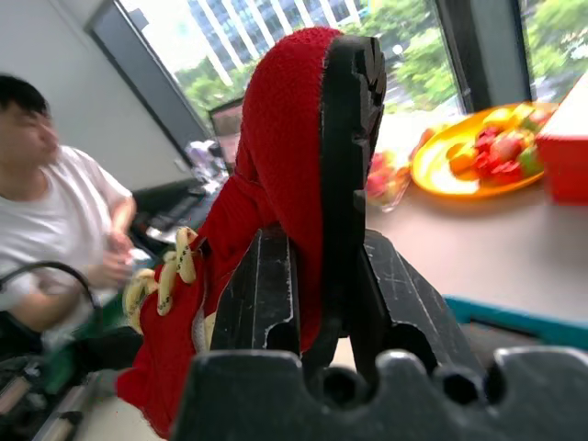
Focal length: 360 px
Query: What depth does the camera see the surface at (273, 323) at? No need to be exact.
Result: 6 cm
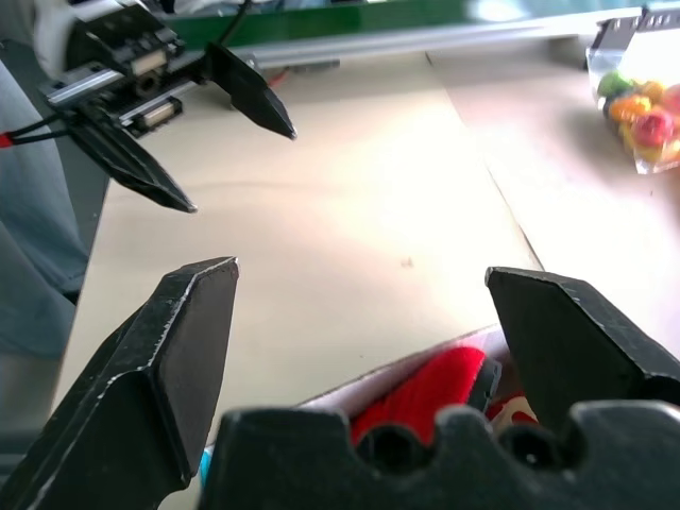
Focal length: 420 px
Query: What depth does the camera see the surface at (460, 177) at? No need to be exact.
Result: 42 cm
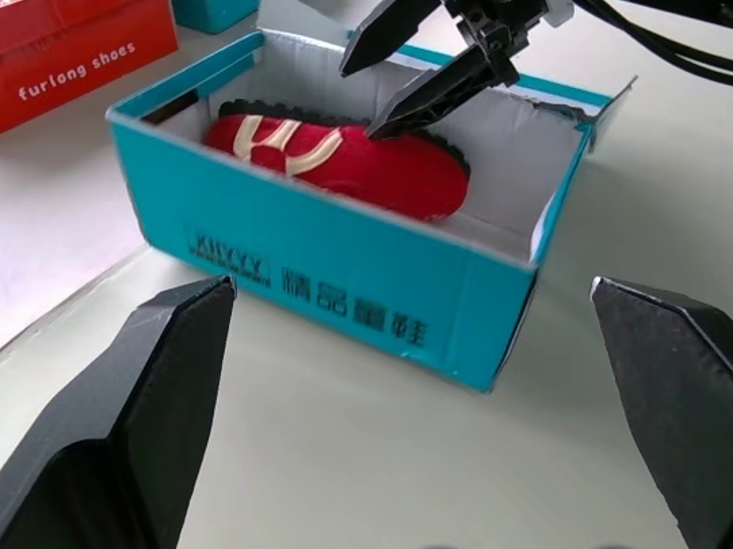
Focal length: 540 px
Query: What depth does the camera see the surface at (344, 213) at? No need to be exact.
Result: 22 cm
